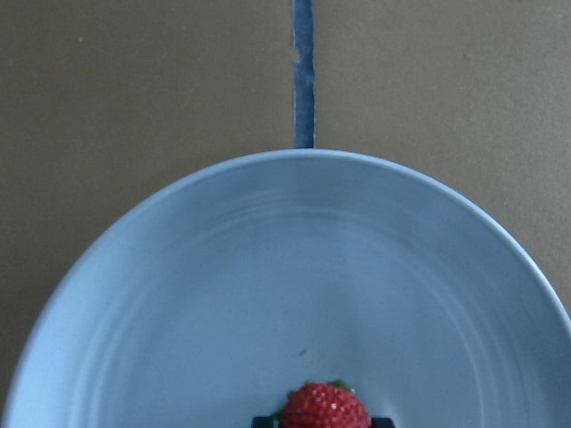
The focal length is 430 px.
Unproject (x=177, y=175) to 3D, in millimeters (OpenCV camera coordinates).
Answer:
(-46, -16, 181)

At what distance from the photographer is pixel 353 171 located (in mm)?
163

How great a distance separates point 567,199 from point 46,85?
0.775ft

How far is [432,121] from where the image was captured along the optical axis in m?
0.20

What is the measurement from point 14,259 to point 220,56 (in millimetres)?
121

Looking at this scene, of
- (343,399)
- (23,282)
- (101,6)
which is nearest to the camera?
(343,399)

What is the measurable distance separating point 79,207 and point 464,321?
16.3 centimetres

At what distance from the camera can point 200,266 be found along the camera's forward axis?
0.17m

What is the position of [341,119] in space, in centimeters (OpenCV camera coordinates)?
(2.5, -4.2, 19.2)

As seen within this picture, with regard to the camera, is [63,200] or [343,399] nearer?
[343,399]

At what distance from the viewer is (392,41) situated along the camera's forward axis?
0.20 meters

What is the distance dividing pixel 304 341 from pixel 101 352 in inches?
2.98

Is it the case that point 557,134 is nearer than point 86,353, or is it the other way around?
point 86,353

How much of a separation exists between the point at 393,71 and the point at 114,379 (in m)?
0.17

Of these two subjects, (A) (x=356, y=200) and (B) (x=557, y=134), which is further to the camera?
(B) (x=557, y=134)

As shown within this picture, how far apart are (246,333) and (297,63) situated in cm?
12.0

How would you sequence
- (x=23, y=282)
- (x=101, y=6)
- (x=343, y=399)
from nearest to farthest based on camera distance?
(x=343, y=399) → (x=23, y=282) → (x=101, y=6)

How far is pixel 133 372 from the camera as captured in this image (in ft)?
0.53

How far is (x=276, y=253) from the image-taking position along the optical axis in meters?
0.17

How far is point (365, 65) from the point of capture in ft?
0.65

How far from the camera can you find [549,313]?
6.25 inches

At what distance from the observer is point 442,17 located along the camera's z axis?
0.20 metres

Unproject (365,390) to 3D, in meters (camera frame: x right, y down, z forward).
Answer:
(0.032, 0.070, 0.169)
